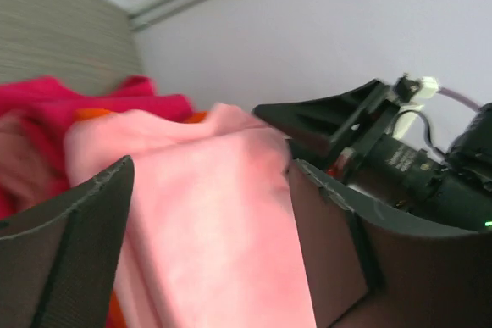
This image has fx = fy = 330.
> Can you tell how far the pink cloth @ (204, 167) is from the camera? Roughly is fine.
The range from the camera to the pink cloth @ (204, 167) is 23 cm.
> Verify: TCP axis passes within 3 cm of the pink cloth @ (204, 167). True or false?
False
